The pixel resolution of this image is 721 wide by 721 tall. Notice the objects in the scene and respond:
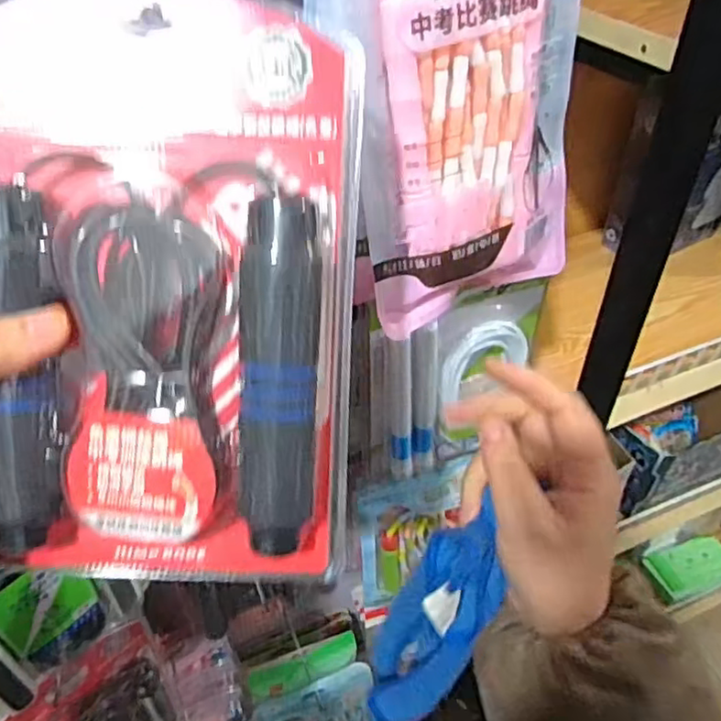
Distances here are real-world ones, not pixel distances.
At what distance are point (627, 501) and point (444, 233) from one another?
73.3cm

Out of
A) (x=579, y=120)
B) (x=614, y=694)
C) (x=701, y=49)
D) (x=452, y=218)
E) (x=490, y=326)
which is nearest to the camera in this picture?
(x=614, y=694)

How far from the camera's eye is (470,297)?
20.80 inches

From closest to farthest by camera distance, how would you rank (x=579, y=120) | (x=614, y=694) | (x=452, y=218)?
(x=614, y=694) < (x=452, y=218) < (x=579, y=120)

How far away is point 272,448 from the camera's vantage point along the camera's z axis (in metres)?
0.263

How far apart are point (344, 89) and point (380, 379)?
309mm

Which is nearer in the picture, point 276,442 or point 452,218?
point 276,442

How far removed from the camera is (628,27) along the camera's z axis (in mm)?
510

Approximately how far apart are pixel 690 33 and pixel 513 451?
329 millimetres

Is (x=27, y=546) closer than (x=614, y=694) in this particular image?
Yes

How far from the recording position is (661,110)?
49.7 cm

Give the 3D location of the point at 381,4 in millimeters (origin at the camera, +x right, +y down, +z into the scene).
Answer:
(8, -171, 314)

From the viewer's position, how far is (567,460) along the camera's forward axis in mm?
319

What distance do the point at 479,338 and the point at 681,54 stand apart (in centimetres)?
24.3

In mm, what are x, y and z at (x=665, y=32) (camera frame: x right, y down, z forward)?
(219, -237, 489)

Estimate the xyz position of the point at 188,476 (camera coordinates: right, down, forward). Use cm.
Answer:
(-7.1, 4.8, 25.3)

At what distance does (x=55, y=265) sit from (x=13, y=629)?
0.319 m

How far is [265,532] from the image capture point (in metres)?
0.268

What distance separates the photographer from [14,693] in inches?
17.84

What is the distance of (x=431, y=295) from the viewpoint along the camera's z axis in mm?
408

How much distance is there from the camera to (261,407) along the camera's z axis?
26.0cm

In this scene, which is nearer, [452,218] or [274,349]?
[274,349]

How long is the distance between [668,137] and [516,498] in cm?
33.8
